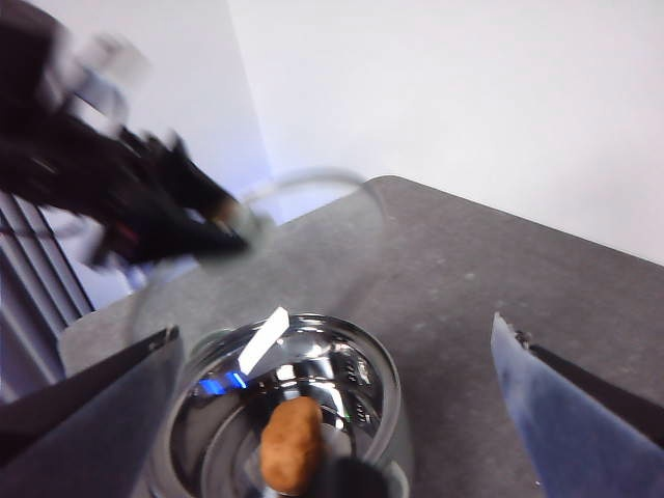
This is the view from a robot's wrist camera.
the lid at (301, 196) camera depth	1.568 metres
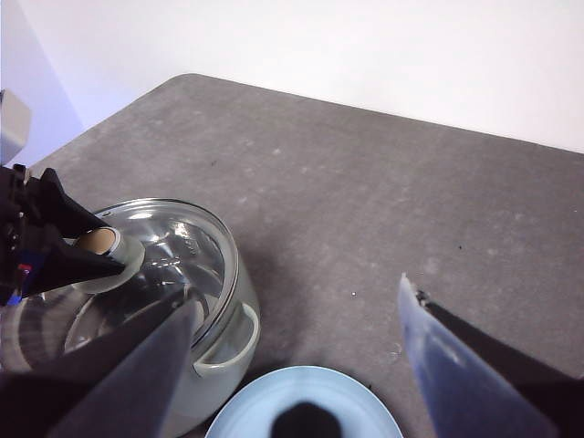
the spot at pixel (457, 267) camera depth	0.544 metres
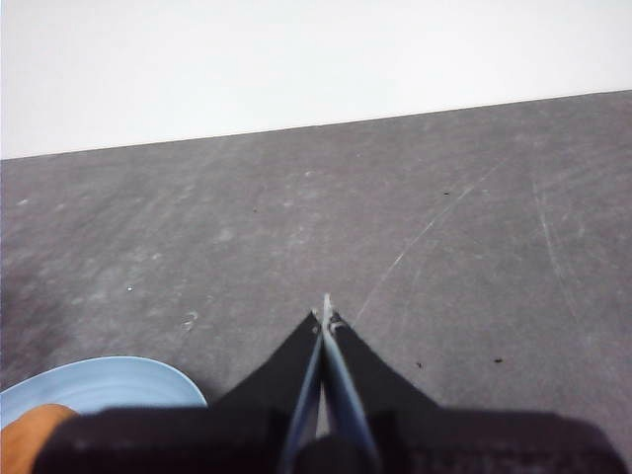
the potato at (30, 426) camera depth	0.240 metres
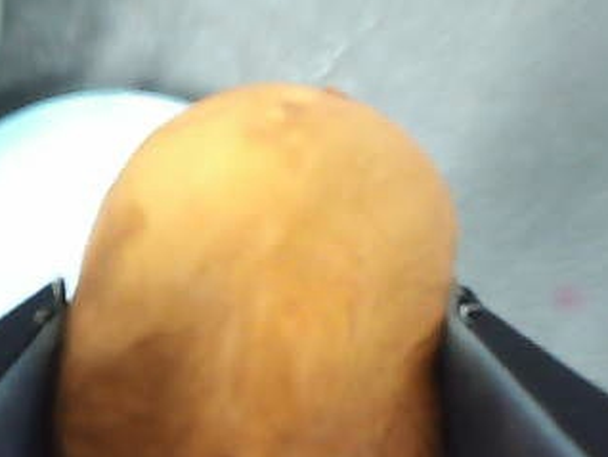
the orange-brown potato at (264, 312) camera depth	0.100 metres
